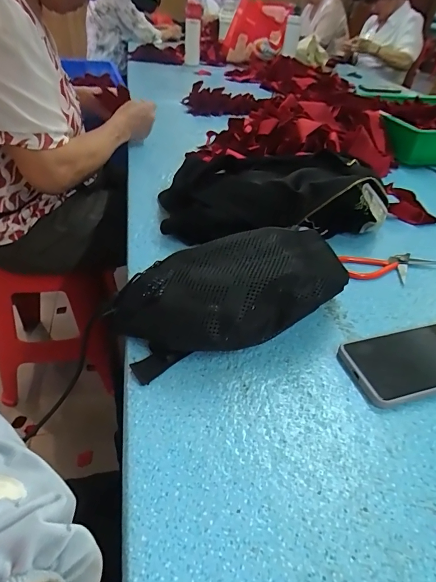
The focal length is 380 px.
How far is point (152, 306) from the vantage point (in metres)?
0.366

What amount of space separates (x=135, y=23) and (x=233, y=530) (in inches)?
90.86

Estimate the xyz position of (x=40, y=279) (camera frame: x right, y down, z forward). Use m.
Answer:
(-0.421, -0.027, 0.893)

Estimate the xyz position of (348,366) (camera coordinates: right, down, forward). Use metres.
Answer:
(0.133, 0.076, 0.382)

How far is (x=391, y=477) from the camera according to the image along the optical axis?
298 mm

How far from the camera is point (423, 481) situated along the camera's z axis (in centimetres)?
29.8

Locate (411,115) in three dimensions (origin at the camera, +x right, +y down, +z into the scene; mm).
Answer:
(485, -439, 944)

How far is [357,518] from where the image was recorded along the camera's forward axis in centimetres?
27.5

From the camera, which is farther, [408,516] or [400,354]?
[400,354]

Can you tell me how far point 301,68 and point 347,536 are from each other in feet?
5.053

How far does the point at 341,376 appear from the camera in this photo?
14.81 inches

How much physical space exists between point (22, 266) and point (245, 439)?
0.745 metres

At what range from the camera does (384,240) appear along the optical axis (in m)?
0.587

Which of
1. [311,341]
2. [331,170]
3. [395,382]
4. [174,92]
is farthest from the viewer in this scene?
[174,92]

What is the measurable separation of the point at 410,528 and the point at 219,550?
139 mm

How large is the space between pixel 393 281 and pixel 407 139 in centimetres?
44.4

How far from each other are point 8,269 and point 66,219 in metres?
0.220

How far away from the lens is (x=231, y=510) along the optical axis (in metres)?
0.275

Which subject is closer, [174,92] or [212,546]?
[212,546]

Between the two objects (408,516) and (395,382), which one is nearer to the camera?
(408,516)

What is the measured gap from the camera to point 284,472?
0.978ft

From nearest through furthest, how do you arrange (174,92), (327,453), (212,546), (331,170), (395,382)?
(212,546), (327,453), (395,382), (331,170), (174,92)

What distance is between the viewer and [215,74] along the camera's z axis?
5.013 ft
